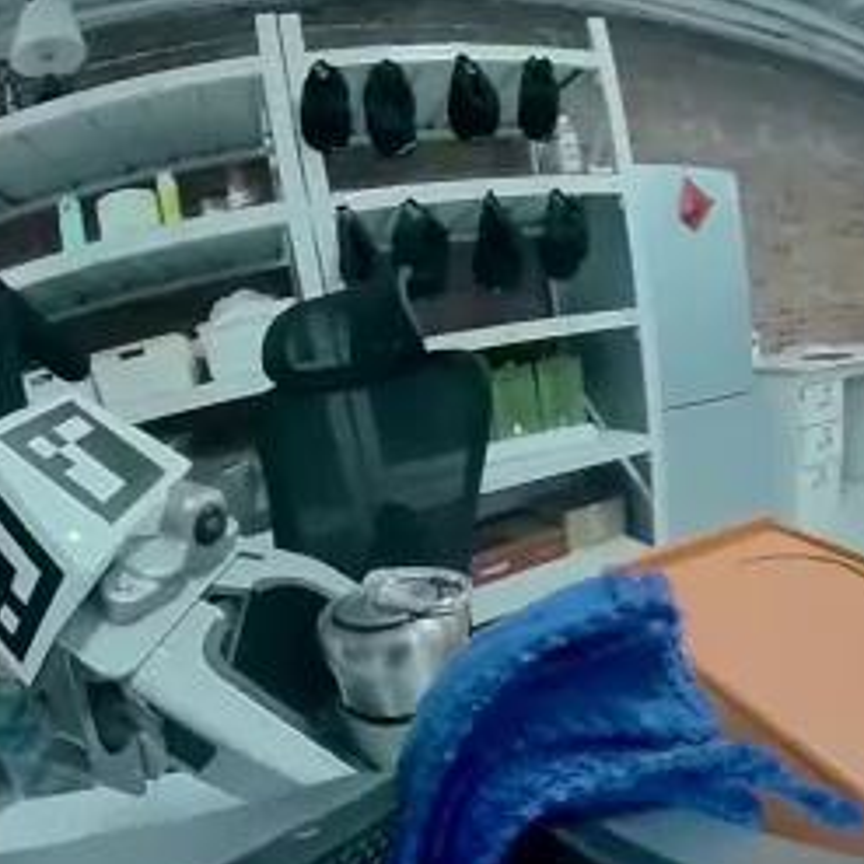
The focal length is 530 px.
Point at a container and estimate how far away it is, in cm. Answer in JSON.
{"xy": [393, 645], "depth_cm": 16.5}
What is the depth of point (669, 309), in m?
1.665
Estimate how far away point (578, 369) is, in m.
1.816
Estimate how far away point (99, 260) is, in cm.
111.0
